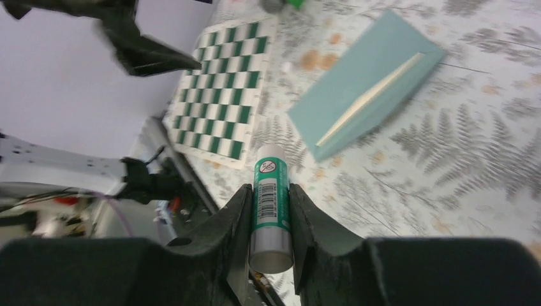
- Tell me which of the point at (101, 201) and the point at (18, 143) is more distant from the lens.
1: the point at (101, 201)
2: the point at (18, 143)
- 1
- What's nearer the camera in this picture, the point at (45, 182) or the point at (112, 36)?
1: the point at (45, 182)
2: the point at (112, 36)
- 2
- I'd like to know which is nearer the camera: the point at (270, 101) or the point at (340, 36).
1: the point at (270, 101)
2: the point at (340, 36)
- 2
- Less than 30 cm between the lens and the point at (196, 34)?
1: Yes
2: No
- 2
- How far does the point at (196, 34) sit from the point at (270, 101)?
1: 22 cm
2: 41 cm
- 2
